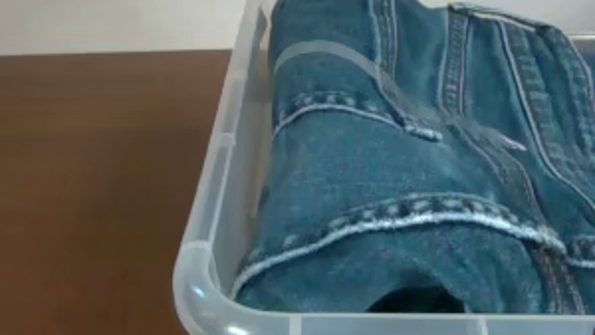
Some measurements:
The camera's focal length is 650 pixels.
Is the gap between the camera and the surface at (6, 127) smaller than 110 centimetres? Yes.
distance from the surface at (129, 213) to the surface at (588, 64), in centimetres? 28.9
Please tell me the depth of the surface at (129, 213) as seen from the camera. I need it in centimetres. 41.8
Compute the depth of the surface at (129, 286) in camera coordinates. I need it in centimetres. 36.2
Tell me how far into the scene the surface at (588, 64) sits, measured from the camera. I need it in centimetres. 35.4
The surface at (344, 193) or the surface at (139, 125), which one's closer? surface at (344, 193)
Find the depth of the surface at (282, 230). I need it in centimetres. 18.7
